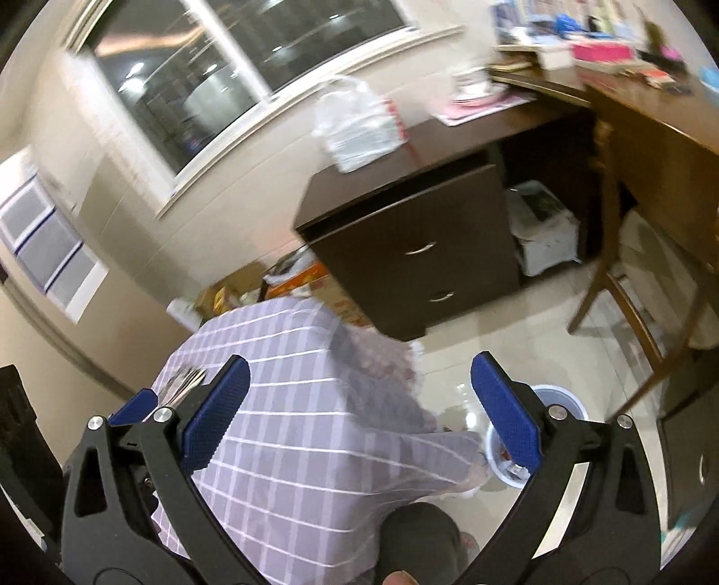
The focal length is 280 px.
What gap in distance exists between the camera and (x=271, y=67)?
82.1cm

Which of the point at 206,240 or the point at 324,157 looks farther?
the point at 206,240

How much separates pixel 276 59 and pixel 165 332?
1259 millimetres

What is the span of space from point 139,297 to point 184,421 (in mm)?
1280

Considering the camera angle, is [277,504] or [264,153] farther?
[264,153]

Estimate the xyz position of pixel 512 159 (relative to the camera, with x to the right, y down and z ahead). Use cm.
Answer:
(60.7, -47.6, 92.3)

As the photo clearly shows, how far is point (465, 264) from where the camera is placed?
2.706 feet

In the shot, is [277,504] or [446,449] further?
[446,449]

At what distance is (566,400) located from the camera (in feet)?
1.484

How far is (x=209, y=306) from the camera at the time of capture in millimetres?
1330

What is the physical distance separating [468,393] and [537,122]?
844 millimetres

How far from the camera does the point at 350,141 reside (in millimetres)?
768

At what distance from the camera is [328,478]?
19.3 centimetres

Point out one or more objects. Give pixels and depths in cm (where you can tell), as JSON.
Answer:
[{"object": "cloth", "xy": [292, 449], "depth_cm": 22.9}, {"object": "bin", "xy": [557, 399]}]

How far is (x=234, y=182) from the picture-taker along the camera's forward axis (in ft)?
3.491

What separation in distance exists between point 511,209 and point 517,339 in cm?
47.6

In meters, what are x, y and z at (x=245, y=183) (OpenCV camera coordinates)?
(-0.495, -0.404, 1.070)

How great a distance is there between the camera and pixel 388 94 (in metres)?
0.842
